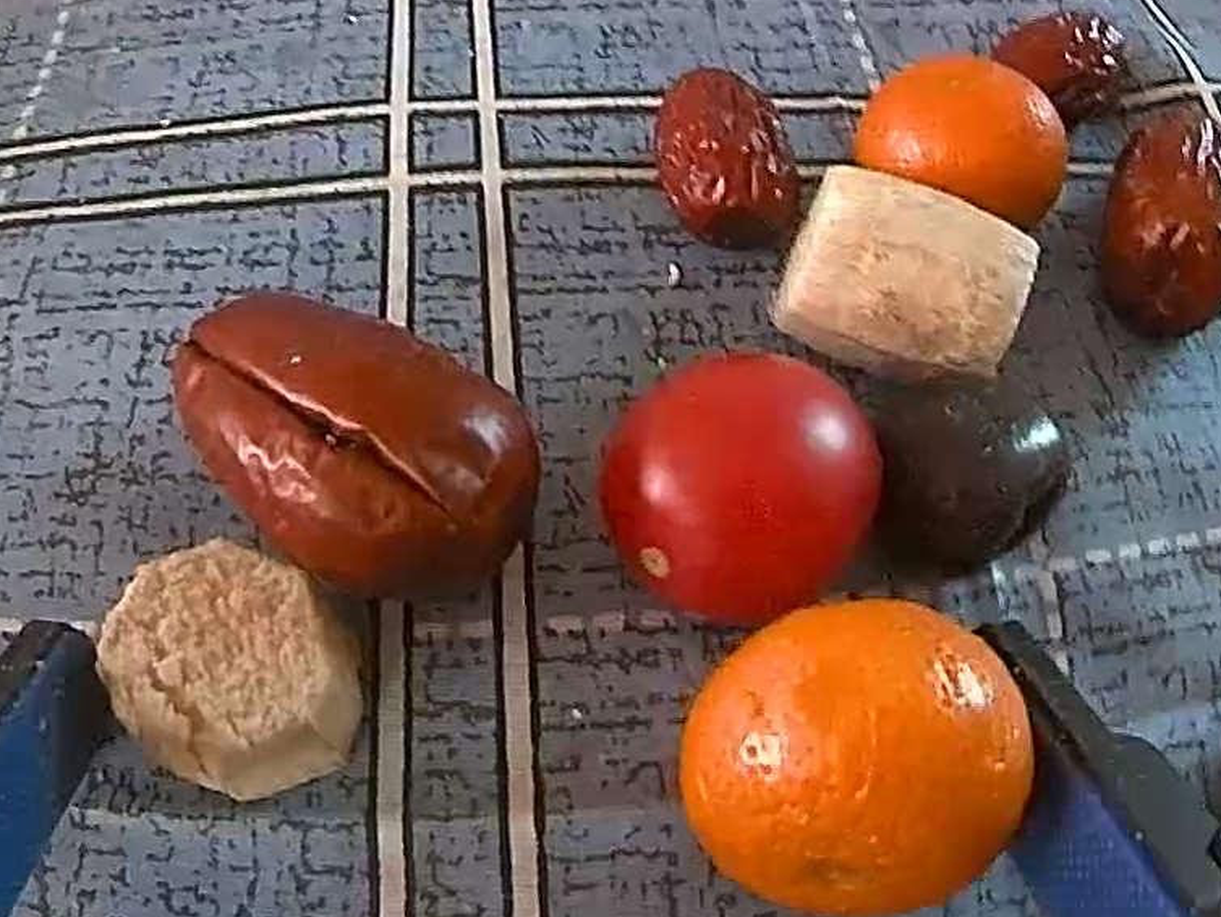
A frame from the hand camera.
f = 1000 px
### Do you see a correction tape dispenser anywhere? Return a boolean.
false

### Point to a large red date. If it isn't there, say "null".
(358, 444)

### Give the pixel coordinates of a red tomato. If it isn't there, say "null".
(739, 485)

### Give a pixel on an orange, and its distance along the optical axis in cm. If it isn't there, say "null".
(857, 760), 7 cm

